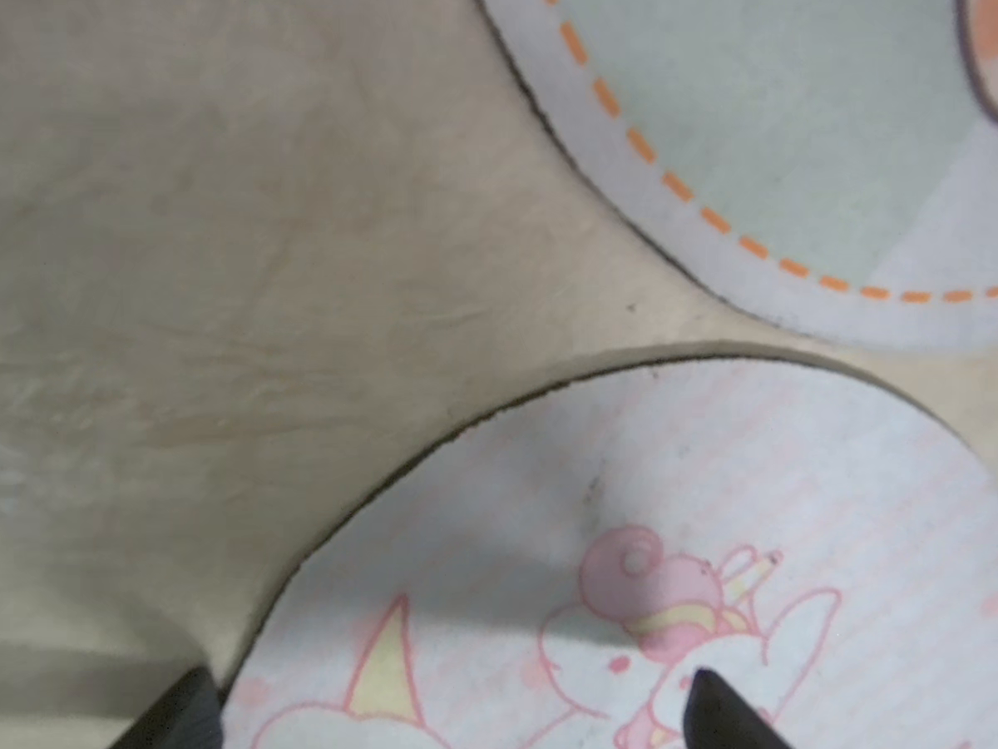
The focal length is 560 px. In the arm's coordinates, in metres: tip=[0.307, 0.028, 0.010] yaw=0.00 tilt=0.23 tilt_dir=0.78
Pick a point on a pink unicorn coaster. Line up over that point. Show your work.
Pink unicorn coaster: at (645, 572)
Going straight down, the gripper lands at: (479, 704)
Error right in the image ~ 0.025 m
Error up in the image ~ 0.025 m
Image right, in the arm's axes = (cos(yaw), sin(yaw)) = (cos(0.00), sin(0.00)) = (1.000, 0.000)
Image up, in the arm's axes = (-sin(yaw), cos(yaw)) = (0.000, 1.000)
Move = error right * image right + error up * image up = 0.025 * (1.000, 0.000) + 0.025 * (0.000, 1.000) = (0.025, 0.025) m
New position = tip + move = (0.307, 0.028) + (0.025, 0.025) = (0.332, 0.053) m
Length of the move = sqrt(0.025**2 + 0.025**2) = 0.035 m
Lined up to begin with (within 0.02 m)? 0.035 >= 0.02, so no
